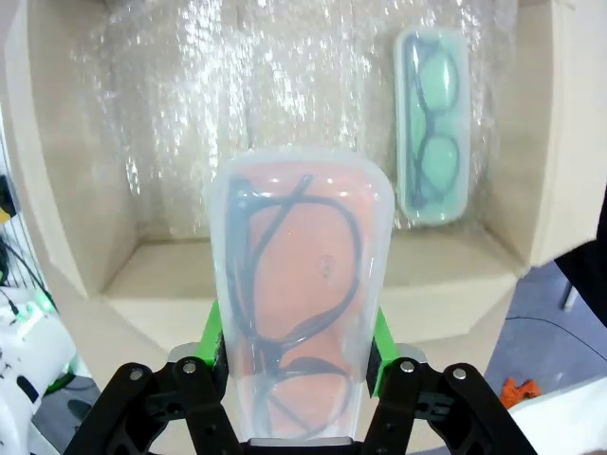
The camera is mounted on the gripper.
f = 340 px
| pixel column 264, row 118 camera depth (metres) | 0.269 |
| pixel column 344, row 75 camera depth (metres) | 0.255 |
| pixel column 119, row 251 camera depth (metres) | 0.279 |
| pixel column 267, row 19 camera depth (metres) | 0.233 |
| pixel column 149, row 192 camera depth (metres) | 0.297 |
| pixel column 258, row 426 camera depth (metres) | 0.127 |
